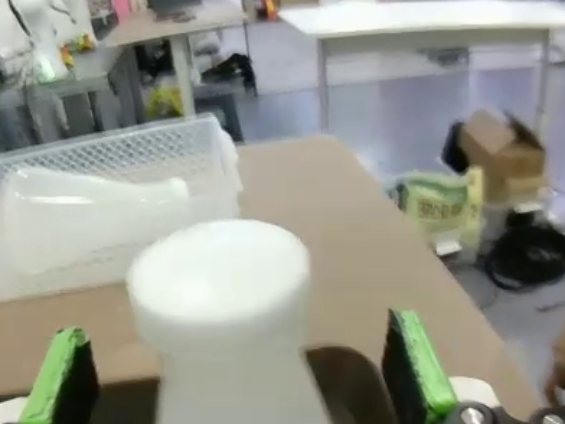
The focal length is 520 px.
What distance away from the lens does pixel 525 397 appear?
299 millimetres

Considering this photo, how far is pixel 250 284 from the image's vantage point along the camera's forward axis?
0.458ft

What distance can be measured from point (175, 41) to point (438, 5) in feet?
3.47

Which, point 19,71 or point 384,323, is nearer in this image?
point 384,323

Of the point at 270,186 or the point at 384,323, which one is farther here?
the point at 270,186

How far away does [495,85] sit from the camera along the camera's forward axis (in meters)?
3.73

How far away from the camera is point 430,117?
3.21 metres

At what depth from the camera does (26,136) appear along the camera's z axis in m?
2.07

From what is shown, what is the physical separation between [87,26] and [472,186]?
2094 mm

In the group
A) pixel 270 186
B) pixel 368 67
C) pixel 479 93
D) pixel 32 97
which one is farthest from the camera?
pixel 368 67

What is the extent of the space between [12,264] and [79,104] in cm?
231.7

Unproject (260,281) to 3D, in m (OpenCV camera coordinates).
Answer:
(-0.006, 0.019, 0.140)

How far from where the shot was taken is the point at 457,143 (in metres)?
2.08

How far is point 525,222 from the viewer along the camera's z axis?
1.89 meters

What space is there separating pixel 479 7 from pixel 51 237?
74.52 inches

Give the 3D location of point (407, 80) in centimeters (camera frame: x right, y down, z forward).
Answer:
(99.3, -102.9, 396.7)

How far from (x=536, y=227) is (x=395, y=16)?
952 millimetres

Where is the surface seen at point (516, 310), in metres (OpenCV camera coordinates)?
(0.760, 0.314, 1.559)

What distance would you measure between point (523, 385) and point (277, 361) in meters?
0.24

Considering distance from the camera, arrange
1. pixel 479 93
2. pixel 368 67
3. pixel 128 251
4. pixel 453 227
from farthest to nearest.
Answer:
pixel 368 67 → pixel 479 93 → pixel 453 227 → pixel 128 251

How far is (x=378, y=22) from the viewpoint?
5.228 feet

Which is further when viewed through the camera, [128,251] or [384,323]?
[128,251]

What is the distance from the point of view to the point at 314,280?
439mm
